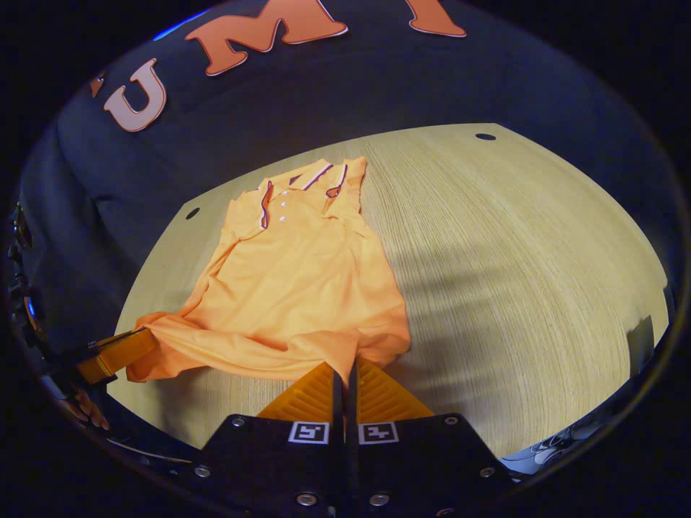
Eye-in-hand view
From where the picture was taken, the orange polo shirt seen at <305, 280> is about 26 centimeters away.
The distance between the lens and the wooden table seen at <527, 252> is 20 centimeters.
Checking pixel <425, 291> against pixel <313, 194>, the one with less depth is pixel <425, 291>.
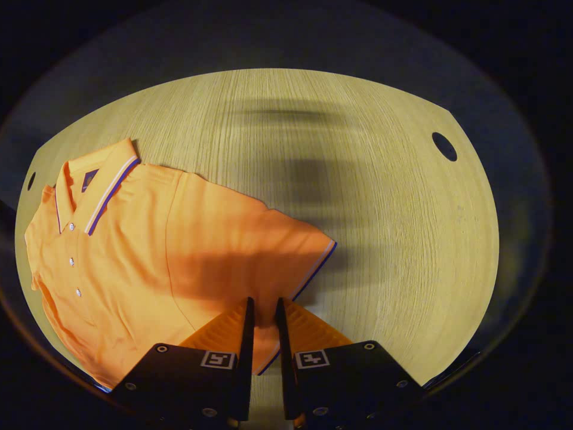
From where the picture was taken, the sleeve seen at <260, 251> is about 14 centimeters away.
The distance between the lens and the orange shirt seen at <135, 257> is 12 centimeters.
Checking the table seen at <385, 239> against pixel <331, 115>, the one with less depth is the table seen at <385, 239>.
